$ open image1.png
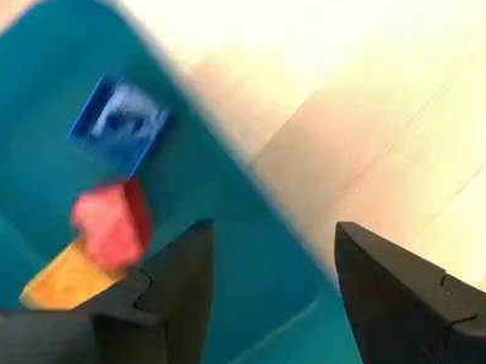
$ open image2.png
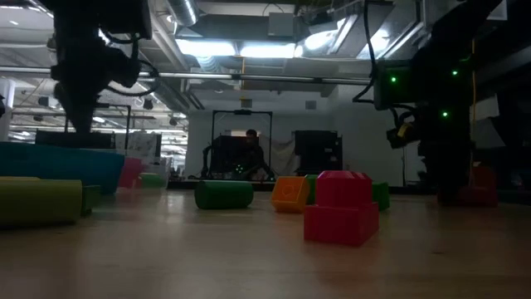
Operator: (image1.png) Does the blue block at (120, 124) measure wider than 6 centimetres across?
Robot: nope
